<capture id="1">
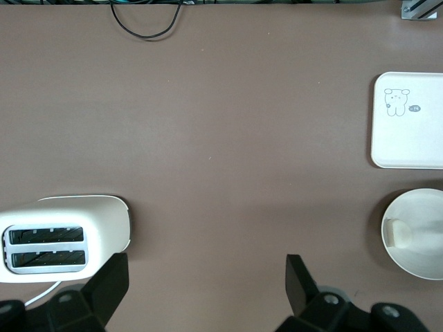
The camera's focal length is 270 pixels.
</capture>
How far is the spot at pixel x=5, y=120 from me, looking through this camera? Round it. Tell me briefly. Around 61 cm.
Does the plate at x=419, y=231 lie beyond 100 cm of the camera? no
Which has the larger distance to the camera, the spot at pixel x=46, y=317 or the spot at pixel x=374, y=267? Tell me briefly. The spot at pixel x=374, y=267 lies farther out.
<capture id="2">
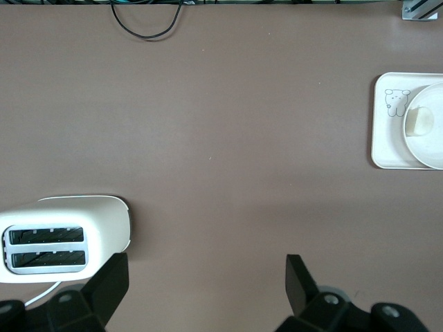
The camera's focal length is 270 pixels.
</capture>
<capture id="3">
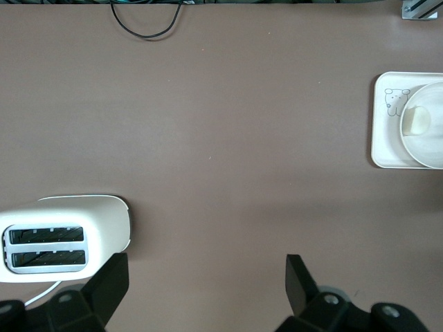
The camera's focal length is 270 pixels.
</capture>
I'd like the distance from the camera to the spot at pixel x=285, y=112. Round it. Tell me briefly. Maybe 62 cm.
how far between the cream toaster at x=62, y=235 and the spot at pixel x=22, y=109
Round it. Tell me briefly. Straight line: 33 cm.
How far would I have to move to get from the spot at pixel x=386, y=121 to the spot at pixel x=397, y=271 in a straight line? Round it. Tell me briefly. It's about 36 cm.
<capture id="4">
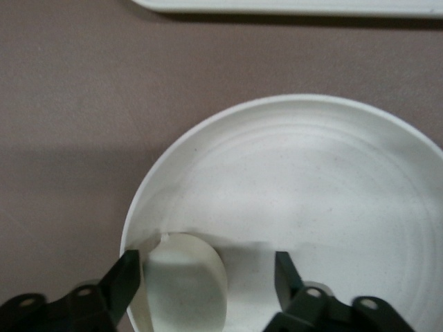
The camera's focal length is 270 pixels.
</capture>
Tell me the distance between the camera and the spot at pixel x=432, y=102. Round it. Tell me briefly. Roughly 15 cm.
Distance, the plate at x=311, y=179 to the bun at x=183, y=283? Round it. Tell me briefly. ~9 cm
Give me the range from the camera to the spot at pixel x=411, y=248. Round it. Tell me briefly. Approximately 16 cm.
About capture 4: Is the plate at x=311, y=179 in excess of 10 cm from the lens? yes
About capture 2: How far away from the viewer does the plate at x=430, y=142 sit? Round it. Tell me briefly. Close to 62 cm.
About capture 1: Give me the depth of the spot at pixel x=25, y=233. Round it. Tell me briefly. I'd say 49 cm.
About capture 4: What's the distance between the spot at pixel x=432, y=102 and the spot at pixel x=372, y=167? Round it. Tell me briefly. Roughly 5 cm.
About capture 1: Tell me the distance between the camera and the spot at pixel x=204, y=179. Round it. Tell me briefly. It's about 62 cm away.
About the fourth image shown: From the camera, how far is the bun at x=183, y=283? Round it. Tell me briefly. The camera is 14 cm from the bun at x=183, y=283.
